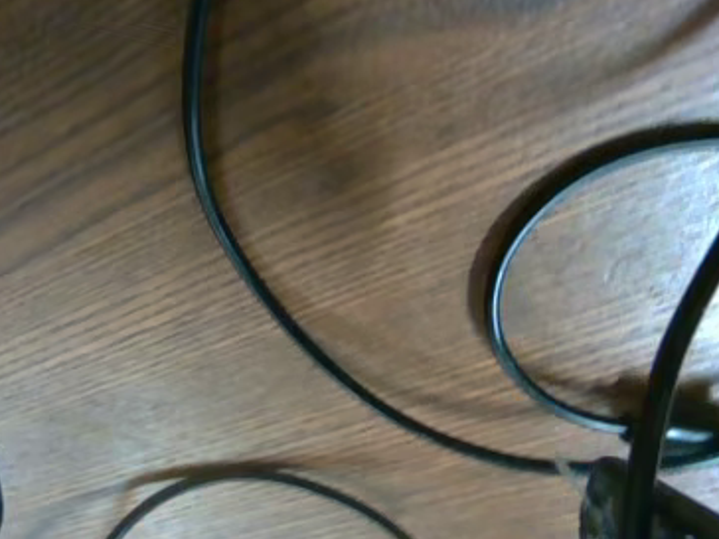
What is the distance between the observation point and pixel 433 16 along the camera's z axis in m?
0.116

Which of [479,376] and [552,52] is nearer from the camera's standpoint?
[552,52]

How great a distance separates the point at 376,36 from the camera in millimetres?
118

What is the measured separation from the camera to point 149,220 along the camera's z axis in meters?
0.140

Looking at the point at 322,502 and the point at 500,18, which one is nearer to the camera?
the point at 500,18

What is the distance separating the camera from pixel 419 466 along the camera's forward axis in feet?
0.550

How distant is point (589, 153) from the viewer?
12.6 cm

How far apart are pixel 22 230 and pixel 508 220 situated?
0.110 m

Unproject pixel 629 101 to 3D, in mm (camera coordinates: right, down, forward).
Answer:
(49, -31, 121)

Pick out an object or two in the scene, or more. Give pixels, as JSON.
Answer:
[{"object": "cable ring", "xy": [496, 301]}]

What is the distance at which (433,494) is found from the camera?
17.2cm

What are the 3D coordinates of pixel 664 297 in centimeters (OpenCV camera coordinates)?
(6.3, 0.6, 14.0)

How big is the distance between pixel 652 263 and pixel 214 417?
109 mm

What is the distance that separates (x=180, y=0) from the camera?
0.117 m

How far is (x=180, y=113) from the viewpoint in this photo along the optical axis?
0.418ft

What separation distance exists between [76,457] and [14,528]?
0.044m

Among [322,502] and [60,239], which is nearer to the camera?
[60,239]

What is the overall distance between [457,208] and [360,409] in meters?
0.058
